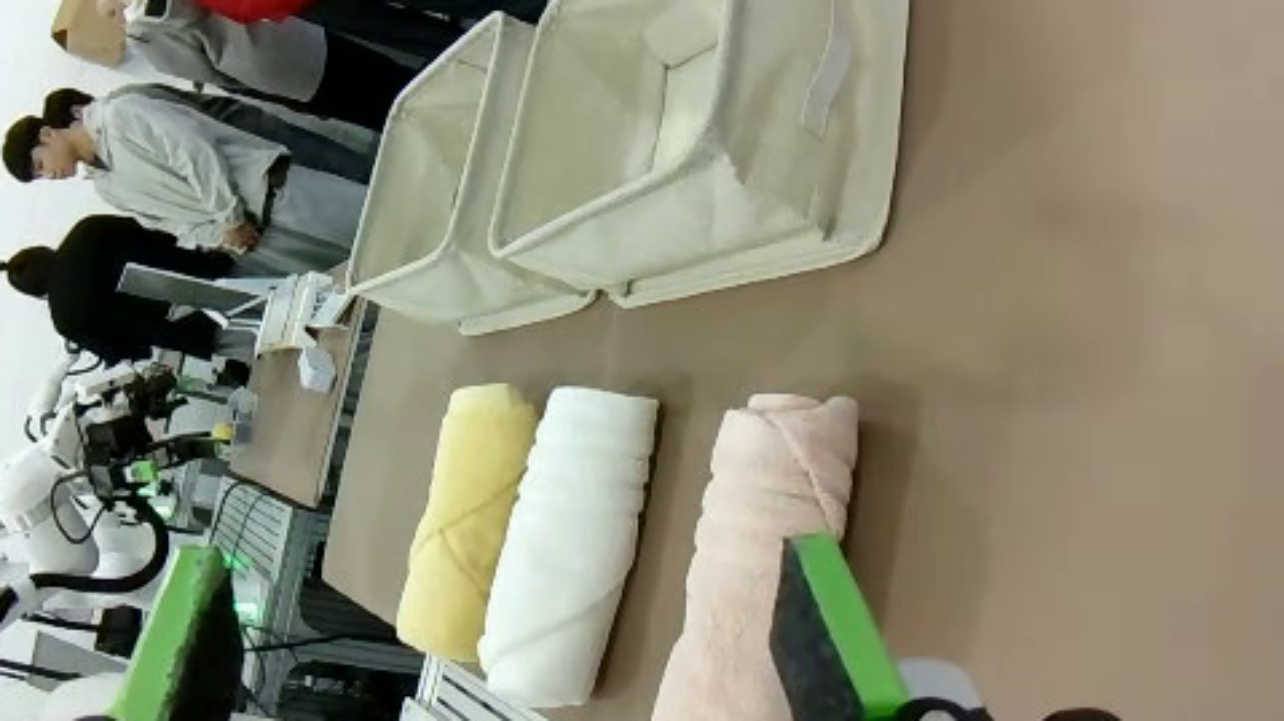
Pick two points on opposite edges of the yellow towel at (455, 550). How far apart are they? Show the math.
Actual size ~ 22.5 cm
Endpoints: (429, 653), (499, 384)
Size in the image = sqrt((499 - 429)**2 + (653 - 384)**2) = 278 px
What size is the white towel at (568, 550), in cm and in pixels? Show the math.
Actual size ~ 20.7 cm
Endpoints: (526, 702), (612, 395)
Size in the image = sqrt((612 - 526)**2 + (702 - 395)**2) = 319 px
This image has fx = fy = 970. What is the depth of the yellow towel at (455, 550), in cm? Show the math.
Depth = focal length * actual size / size in the image = 970 * 22.5 / 278 = 78.5 cm
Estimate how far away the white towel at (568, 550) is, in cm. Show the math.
Depth = focal length * actual size / size in the image = 970 * 20.7 / 319 = 62.9 cm
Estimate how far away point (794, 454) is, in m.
0.446
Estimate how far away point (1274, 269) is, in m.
0.300
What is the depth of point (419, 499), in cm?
100.3
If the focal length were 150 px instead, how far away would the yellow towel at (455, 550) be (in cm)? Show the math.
Depth = focal length * actual size / size in the image = 150 * 22.5 / 278 = 12.1 cm
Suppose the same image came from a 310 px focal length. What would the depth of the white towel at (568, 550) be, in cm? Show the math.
Depth = focal length * actual size / size in the image = 310 * 20.7 / 319 = 20.1 cm
